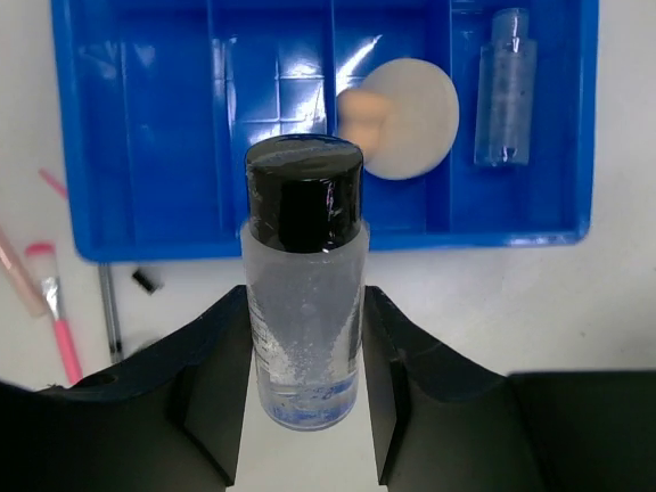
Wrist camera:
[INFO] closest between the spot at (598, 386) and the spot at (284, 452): the spot at (598, 386)
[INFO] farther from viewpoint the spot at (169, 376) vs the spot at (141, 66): the spot at (141, 66)
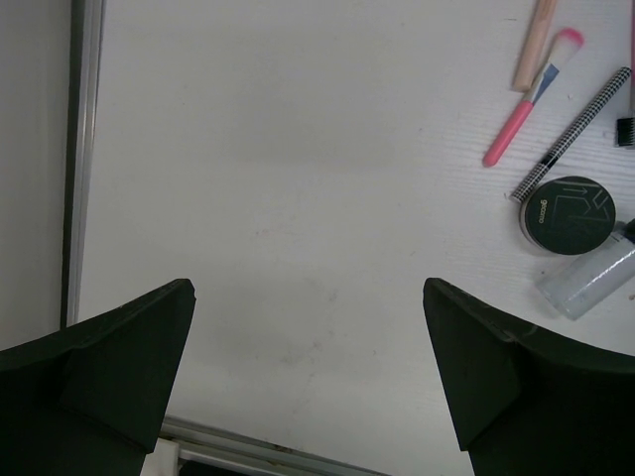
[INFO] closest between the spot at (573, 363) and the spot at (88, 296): the spot at (573, 363)
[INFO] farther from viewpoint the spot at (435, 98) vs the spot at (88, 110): the spot at (88, 110)
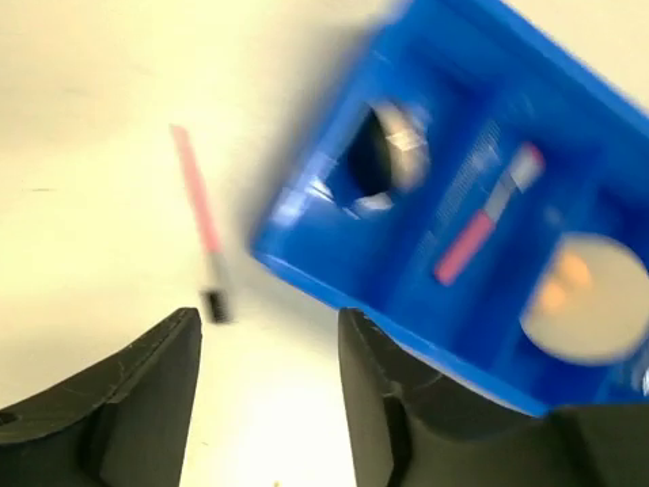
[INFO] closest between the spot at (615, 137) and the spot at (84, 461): the spot at (84, 461)
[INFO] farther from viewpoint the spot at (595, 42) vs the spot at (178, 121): the spot at (595, 42)
